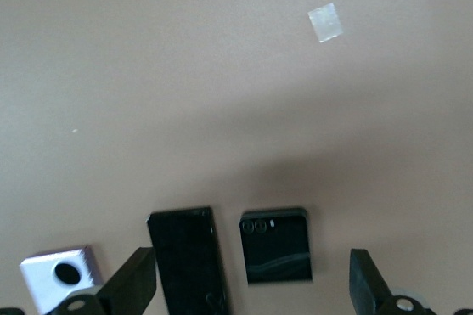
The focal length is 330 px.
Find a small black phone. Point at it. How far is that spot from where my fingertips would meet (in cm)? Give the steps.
Where the fingertips would meet: at (253, 256), depth ~ 16.4 cm
Small black phone: at (274, 234), depth ~ 34.4 cm
Forward = object depth - fingertip depth = 34.4 - 16.4 = 18.0 cm
Right of the fingertips ~ 1.1 cm
Down from the fingertips ~ 4.5 cm
Straight-line distance = sqrt(forward**2 + right**2 + down**2) = sqrt(18.0**2 + 1.1**2 + 4.5**2) = 18.6 cm
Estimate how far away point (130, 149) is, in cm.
34.4
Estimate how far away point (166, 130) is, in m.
0.337
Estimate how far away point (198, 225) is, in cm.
34.8
